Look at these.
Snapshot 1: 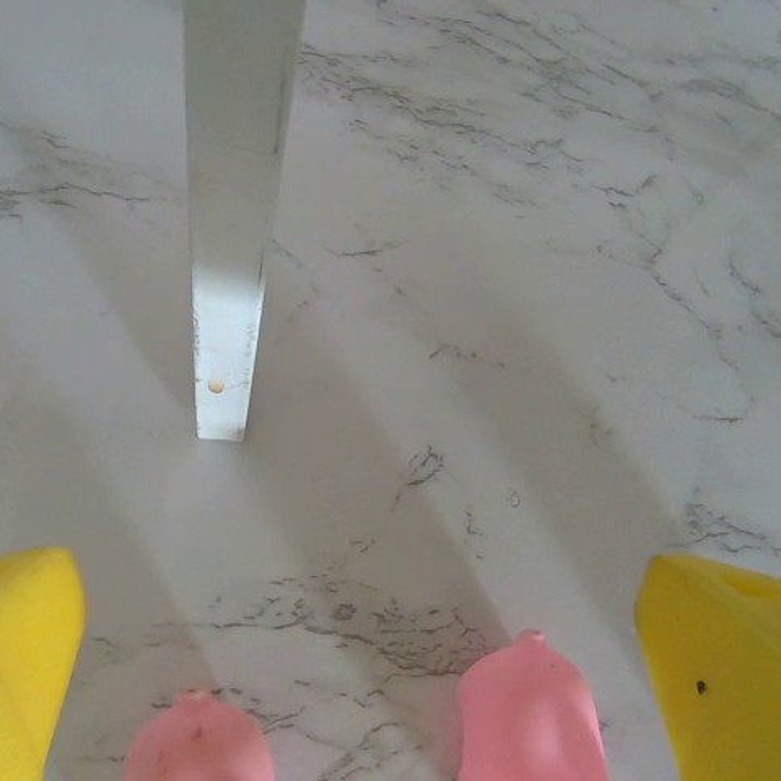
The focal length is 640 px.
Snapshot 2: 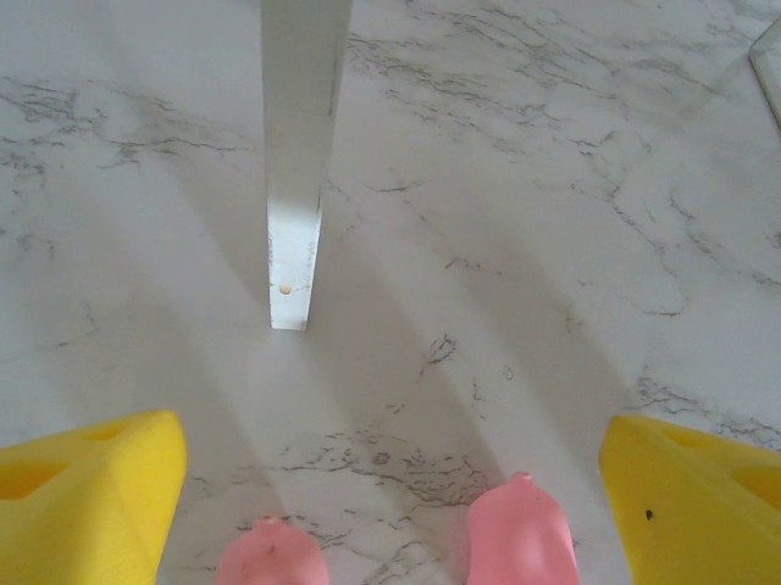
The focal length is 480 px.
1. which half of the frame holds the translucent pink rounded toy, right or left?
right
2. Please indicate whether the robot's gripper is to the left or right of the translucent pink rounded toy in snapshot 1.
left
